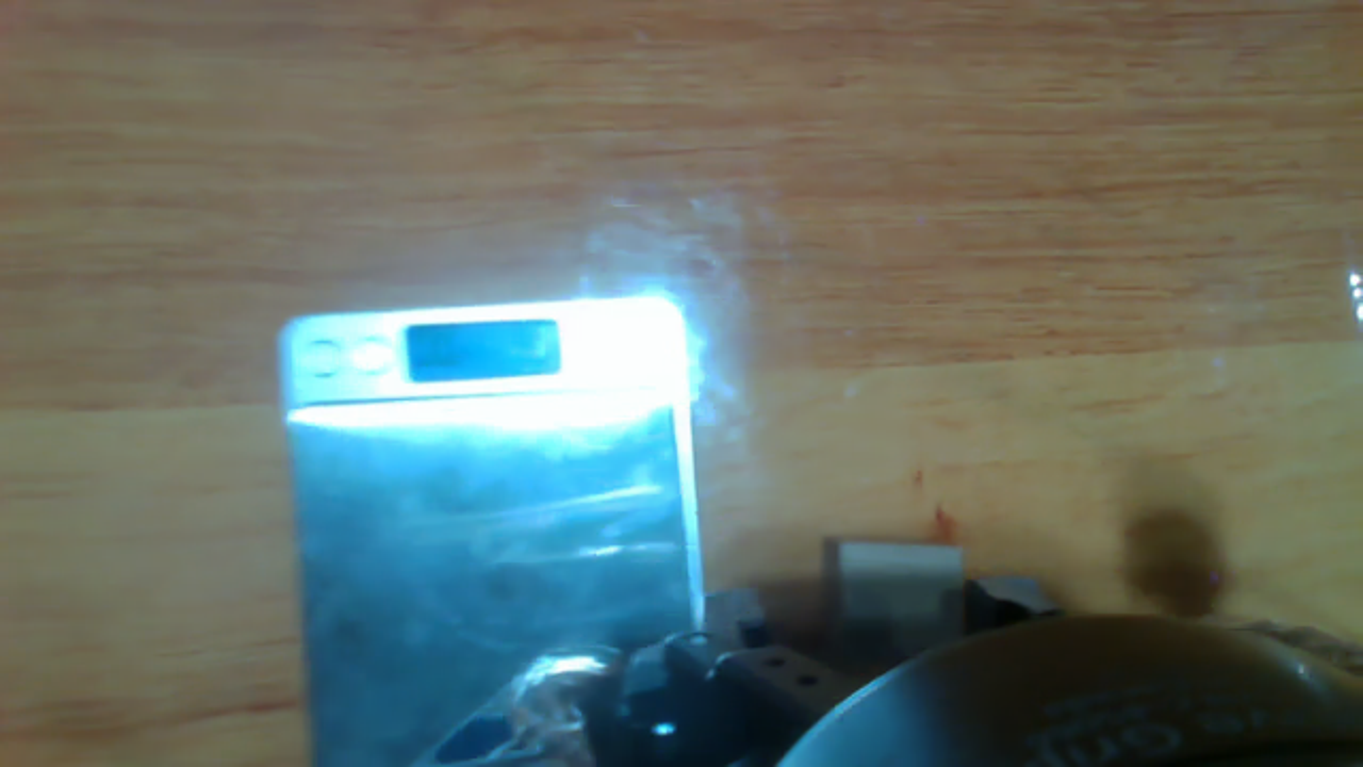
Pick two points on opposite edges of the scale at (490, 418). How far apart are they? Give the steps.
Real size ≈ 10.4 cm
Edges: (298, 545), (696, 519)
Size in the image = √((696 - 298)² + (545 - 519)²) = 399 px
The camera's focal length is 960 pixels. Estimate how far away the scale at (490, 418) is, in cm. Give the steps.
Depth = focal length × real size / size in the image = 960 × 10.4 / 399 = 25.0 cm
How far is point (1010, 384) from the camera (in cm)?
27.1
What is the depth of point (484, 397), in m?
0.258
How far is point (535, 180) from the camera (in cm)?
27.3
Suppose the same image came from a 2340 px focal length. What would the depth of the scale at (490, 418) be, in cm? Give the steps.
Depth = focal length × real size / size in the image = 2340 × 10.4 / 399 = 61.0 cm
